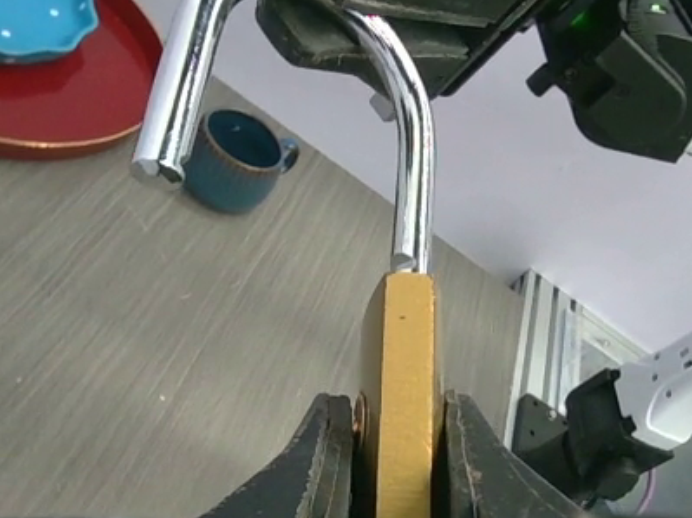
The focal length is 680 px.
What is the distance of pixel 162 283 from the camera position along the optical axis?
1.816 feet

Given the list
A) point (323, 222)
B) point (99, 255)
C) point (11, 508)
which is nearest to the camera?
point (11, 508)

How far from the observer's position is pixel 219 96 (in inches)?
29.58

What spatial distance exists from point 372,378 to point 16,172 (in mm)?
507

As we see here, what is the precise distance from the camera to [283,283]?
62.3cm

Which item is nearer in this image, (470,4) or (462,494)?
(462,494)

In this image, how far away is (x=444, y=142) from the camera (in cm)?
77.9

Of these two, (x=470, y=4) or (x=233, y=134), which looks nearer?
(x=470, y=4)

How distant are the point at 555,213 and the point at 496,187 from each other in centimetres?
7.8

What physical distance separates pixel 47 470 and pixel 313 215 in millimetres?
365

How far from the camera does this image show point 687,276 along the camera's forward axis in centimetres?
79.6

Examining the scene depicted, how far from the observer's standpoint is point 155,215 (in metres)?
0.596

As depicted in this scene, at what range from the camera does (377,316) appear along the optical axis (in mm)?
125

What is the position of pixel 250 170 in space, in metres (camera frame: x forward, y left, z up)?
(0.602, 0.080, 0.074)

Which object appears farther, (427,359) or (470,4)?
(470,4)

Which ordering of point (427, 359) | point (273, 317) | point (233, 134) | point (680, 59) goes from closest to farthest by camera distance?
point (427, 359)
point (680, 59)
point (273, 317)
point (233, 134)

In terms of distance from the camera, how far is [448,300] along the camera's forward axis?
732mm

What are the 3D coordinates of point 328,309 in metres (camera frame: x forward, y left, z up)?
(0.632, 0.015, -0.047)

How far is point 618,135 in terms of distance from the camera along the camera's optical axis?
0.969 ft

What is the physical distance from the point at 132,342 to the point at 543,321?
49.3 cm

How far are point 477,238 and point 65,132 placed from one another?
47.9cm

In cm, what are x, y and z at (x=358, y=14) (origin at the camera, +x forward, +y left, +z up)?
(13.2, -0.3, 4.6)

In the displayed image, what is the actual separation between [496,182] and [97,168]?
433 mm
